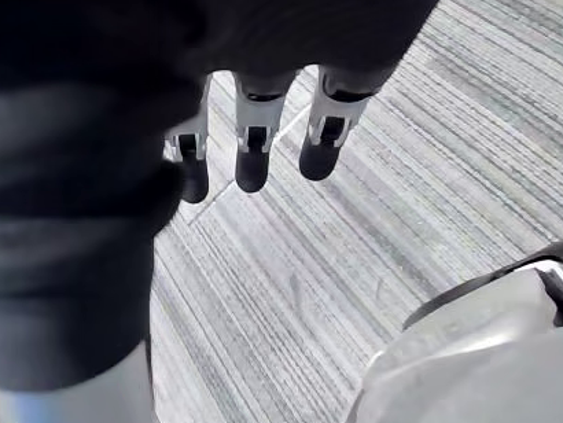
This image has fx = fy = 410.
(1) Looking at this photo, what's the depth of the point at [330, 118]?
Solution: About 6.5 inches
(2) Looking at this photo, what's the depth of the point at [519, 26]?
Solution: About 21.1 inches
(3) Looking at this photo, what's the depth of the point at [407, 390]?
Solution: About 8.1 inches
